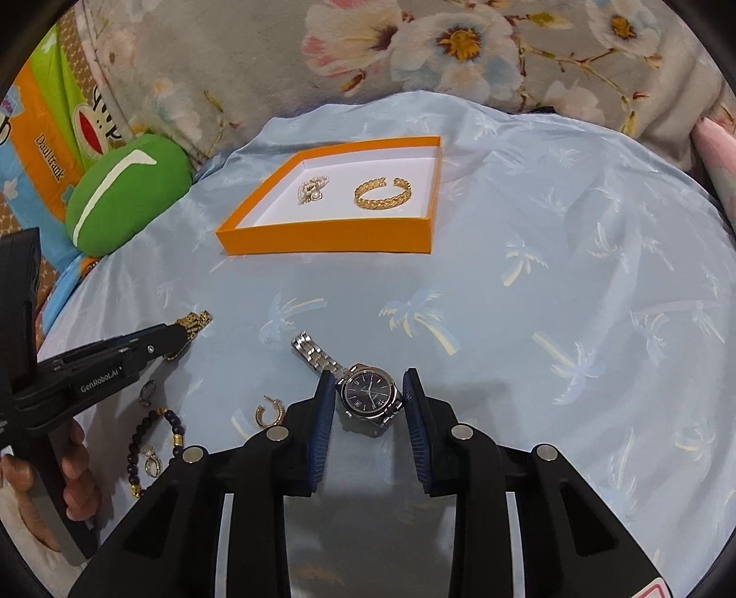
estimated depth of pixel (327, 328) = 179 millimetres
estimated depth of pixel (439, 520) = 95 millimetres
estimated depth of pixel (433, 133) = 337 millimetres
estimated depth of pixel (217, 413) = 148 millimetres
